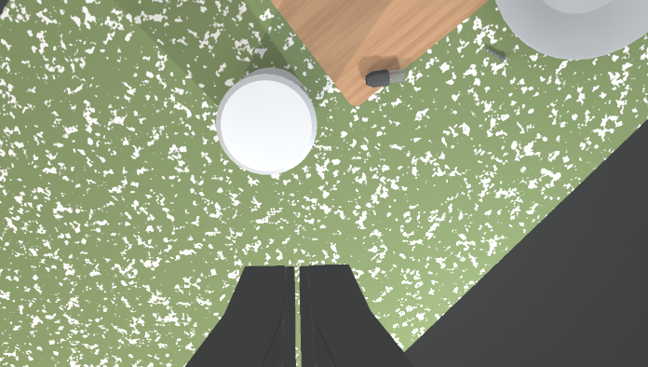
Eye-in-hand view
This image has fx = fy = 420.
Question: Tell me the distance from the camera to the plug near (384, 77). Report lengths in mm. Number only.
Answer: 395

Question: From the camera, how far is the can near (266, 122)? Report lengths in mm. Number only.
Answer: 302

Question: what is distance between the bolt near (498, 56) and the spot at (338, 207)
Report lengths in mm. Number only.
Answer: 210

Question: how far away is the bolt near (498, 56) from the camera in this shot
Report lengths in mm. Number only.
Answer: 408

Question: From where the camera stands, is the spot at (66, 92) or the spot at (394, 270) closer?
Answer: spot at (66, 92)

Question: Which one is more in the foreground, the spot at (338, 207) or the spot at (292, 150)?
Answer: spot at (292, 150)

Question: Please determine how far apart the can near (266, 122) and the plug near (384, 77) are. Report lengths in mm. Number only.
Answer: 145

